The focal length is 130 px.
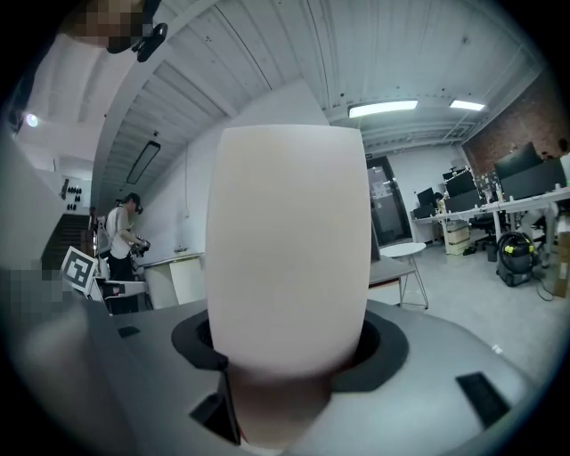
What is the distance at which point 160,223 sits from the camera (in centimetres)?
185.5

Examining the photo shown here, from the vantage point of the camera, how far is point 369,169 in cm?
304.4

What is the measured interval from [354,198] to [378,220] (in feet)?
12.084

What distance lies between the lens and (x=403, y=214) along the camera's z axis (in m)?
2.780

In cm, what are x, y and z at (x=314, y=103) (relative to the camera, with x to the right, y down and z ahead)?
(30.5, -129.9, 110.1)

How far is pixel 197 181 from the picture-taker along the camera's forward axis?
1.551m

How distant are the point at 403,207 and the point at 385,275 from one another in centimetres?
346.9

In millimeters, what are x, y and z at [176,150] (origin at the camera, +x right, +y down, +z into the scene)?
(-1874, -1320, 1757)

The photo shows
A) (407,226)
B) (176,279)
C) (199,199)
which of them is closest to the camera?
(176,279)

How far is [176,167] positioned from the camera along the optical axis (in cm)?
177.4

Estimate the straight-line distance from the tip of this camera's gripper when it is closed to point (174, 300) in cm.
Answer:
192.8

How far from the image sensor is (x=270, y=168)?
0.058 meters

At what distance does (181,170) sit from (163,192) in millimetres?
632

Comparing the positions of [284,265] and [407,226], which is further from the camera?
[407,226]

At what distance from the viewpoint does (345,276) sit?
5.5cm

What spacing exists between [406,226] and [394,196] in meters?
0.829

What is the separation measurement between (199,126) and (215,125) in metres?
0.267

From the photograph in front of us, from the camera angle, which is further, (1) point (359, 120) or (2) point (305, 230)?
(1) point (359, 120)

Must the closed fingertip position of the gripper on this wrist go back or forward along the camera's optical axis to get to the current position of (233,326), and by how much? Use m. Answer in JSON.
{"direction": "back", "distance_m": 0.053}

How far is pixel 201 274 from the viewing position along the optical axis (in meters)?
1.143

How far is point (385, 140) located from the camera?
8.466ft

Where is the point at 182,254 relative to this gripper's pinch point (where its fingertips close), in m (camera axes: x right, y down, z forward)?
(-1.299, 0.285, 1.333)

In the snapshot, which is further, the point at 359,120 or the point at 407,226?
the point at 407,226

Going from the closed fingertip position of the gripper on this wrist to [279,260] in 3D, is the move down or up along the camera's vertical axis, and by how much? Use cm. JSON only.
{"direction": "up", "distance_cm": 3.9}

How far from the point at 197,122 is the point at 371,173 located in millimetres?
3861

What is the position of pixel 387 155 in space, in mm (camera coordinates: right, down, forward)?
(2850, -2016, 2961)

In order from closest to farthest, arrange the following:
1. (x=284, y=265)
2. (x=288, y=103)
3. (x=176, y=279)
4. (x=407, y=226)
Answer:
(x=284, y=265)
(x=176, y=279)
(x=288, y=103)
(x=407, y=226)
